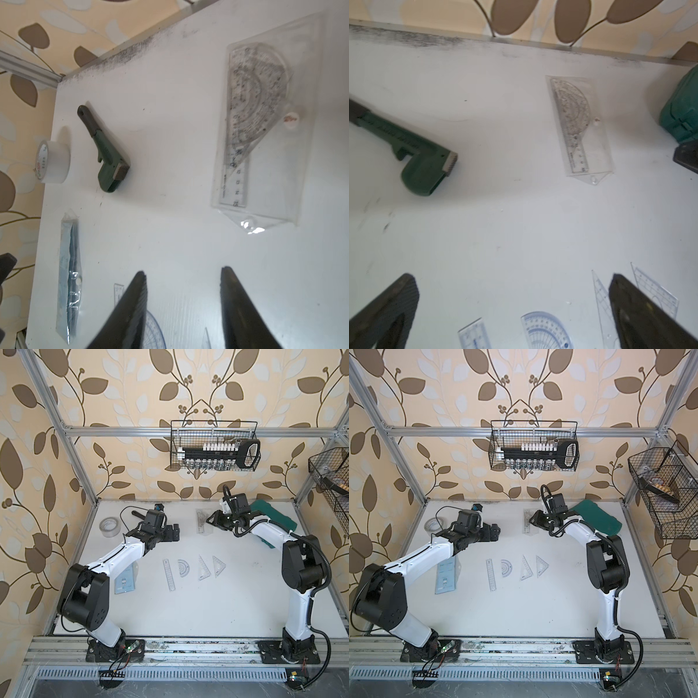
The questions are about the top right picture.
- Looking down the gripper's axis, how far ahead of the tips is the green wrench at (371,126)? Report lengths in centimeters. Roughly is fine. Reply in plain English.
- The approach depth from the fingertips to the green wrench at (371,126) is about 17 centimeters.
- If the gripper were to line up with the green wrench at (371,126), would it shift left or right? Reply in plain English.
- To grasp the green wrench at (371,126), the jaws have to slide left.
